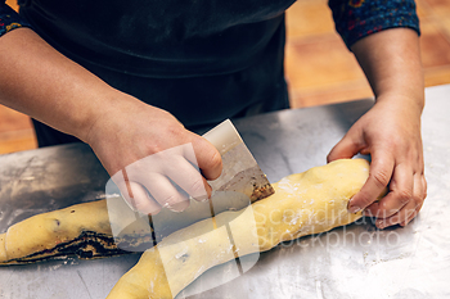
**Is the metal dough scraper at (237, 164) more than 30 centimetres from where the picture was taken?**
Yes

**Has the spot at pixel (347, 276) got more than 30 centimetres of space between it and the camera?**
Yes

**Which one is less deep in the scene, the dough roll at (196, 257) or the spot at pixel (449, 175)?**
dough roll at (196, 257)

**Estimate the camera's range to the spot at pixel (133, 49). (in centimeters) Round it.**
73

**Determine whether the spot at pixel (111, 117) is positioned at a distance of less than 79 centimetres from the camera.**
Yes

